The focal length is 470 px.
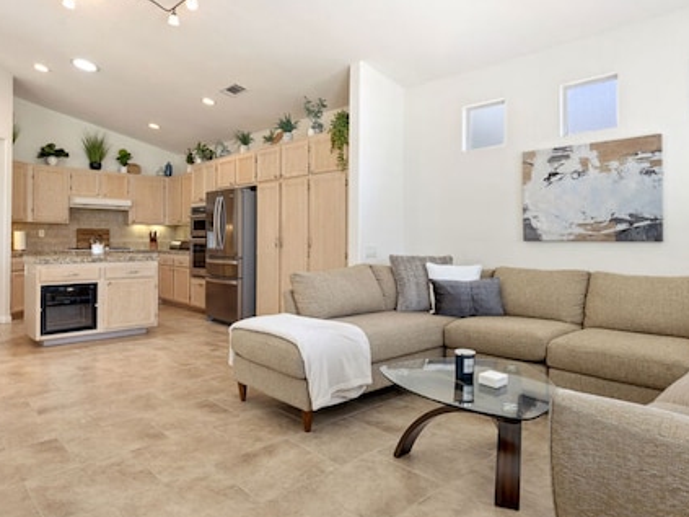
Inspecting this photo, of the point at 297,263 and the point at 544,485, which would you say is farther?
the point at 297,263

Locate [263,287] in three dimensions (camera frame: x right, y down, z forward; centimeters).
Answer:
(-101, 35, 579)

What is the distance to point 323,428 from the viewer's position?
284 centimetres

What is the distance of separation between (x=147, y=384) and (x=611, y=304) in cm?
356

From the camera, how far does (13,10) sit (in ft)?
14.4

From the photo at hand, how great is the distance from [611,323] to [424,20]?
9.17ft

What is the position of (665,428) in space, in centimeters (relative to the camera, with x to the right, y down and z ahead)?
(66, 35, 97)

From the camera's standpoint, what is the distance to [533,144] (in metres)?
4.15

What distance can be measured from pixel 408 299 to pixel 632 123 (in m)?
2.26

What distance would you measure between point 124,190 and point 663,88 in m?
7.37

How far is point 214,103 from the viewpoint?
236 inches

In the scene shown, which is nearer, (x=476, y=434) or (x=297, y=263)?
(x=476, y=434)

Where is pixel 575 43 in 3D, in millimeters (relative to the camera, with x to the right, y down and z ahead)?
(1952, -1820, 3847)

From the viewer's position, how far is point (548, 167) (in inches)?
159

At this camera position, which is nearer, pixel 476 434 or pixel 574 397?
pixel 574 397

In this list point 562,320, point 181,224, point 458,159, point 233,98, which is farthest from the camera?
point 181,224

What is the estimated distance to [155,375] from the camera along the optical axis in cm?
387

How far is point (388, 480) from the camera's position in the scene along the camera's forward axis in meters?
2.21

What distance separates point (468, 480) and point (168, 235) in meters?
7.55

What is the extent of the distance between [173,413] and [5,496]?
1.06 meters

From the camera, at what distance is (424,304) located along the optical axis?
4091 millimetres

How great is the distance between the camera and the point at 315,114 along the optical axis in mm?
5247

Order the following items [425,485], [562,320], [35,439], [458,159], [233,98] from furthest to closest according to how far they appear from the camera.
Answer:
[233,98], [458,159], [562,320], [35,439], [425,485]
